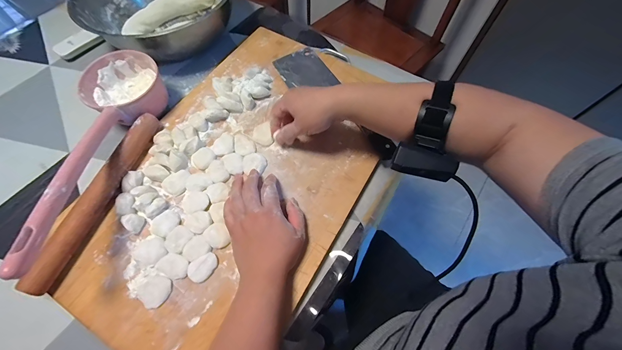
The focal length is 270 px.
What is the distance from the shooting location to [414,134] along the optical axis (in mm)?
320

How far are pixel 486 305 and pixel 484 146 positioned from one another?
6.44 inches

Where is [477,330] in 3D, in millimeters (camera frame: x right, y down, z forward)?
(144, 134, 229)

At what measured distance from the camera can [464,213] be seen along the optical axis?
1199mm

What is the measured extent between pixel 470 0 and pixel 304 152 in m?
1.054

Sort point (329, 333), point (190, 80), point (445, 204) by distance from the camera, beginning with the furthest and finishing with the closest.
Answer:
point (445, 204), point (329, 333), point (190, 80)

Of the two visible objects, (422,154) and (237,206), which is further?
(237,206)

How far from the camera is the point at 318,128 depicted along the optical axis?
36.2 centimetres

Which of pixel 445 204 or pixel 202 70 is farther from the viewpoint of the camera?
pixel 445 204

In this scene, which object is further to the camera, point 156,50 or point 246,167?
point 156,50

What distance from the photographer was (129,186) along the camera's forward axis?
0.382 meters

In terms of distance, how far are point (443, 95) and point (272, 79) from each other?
0.309 metres

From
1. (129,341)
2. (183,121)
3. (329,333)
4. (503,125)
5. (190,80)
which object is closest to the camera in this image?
(503,125)

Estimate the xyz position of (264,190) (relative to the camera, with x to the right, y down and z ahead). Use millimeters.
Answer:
(-62, 20, 353)

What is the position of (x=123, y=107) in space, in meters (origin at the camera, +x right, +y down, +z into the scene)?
(-0.285, -0.103, 0.403)

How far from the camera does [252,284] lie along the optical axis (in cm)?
29.5

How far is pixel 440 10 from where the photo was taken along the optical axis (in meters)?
1.043

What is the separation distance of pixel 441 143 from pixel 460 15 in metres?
1.059

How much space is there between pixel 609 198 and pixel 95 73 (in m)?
0.651

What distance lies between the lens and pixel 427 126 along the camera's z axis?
0.302 metres

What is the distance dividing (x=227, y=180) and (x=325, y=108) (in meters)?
0.183

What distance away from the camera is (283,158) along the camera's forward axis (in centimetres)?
42.3

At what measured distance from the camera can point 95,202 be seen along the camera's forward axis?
1.196 feet
